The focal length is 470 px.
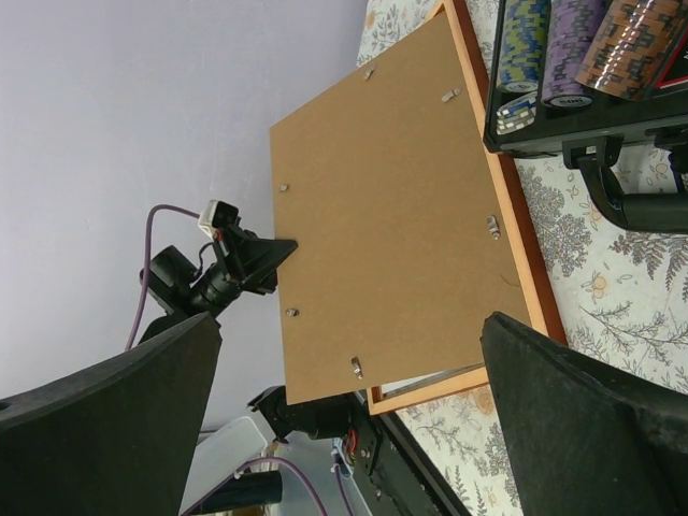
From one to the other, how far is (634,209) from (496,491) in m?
0.289

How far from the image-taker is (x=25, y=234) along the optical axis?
2.502ft

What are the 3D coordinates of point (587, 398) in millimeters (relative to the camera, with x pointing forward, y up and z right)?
(80, -25, 43)

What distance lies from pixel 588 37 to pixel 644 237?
0.140 meters

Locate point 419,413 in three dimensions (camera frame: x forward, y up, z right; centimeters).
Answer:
(55.6, -18.7, 9.1)

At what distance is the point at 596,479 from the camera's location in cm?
7.8

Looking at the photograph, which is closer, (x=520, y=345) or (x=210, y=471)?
(x=520, y=345)

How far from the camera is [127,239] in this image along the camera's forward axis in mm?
818

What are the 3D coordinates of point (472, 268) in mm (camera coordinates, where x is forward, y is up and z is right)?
(438, -10, 121)

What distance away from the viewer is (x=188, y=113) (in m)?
0.791

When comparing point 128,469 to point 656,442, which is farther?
point 128,469

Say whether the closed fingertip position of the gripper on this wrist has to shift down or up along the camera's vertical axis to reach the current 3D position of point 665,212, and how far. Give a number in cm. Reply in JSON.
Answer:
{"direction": "up", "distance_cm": 4.9}

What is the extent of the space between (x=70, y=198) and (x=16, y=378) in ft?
1.141

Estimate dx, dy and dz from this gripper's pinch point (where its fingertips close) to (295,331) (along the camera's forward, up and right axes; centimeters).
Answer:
(42.2, -7.0, -6.2)

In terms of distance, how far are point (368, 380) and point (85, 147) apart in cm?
60.0

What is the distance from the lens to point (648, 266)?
0.314 m

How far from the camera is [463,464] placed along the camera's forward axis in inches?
18.80

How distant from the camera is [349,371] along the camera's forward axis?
50.5 cm

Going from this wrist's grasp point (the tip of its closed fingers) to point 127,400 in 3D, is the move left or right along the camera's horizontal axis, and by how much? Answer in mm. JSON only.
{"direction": "left", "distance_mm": 43}

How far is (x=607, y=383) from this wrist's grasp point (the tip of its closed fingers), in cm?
8.0

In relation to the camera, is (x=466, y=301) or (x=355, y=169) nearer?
(x=466, y=301)

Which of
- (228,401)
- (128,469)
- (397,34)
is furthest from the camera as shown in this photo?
(228,401)

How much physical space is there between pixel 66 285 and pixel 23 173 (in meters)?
0.197

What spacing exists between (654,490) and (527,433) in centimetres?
4.7

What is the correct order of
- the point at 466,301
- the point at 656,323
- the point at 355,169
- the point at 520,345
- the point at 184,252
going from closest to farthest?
1. the point at 520,345
2. the point at 656,323
3. the point at 466,301
4. the point at 355,169
5. the point at 184,252

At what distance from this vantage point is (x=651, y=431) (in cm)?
6.3

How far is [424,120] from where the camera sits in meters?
0.521
